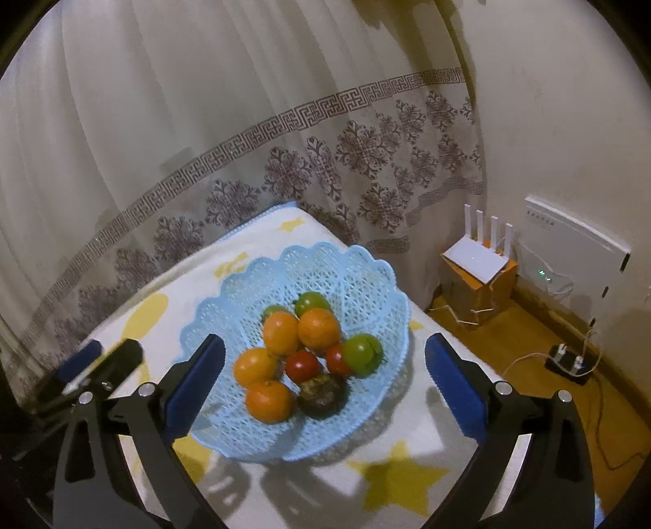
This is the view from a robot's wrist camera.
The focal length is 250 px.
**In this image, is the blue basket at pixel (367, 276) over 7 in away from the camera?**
Yes.

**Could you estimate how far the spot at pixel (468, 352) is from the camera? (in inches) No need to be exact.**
7 in.

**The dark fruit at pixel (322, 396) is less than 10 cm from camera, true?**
No.

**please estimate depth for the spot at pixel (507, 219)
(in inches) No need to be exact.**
28 in.

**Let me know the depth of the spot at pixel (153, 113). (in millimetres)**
368 mm.

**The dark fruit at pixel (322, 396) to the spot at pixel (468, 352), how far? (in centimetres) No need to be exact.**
12 cm.

